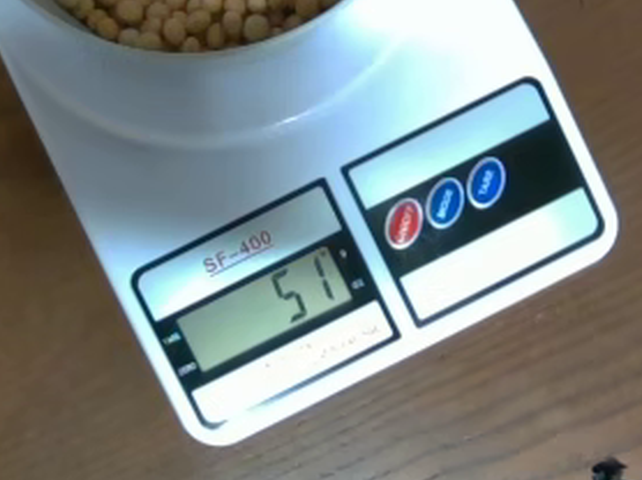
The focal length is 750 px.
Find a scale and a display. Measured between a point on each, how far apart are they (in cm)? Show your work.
Scale: at (340, 192), depth: about 23.1 cm
Display: at (299, 291), depth: about 23.2 cm
Offset in the image plane: about 3.3 cm
Depth offset = 23.2 - 23.1 = 0.1 cm
Total distance = sqrt(offset in the image plane^2 + depth offset^2) = sqrt(3.3^2 + 0.1^2) = 3.3 cm
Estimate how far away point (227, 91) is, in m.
0.211
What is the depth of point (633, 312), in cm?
24.5
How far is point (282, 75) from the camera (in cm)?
21.3
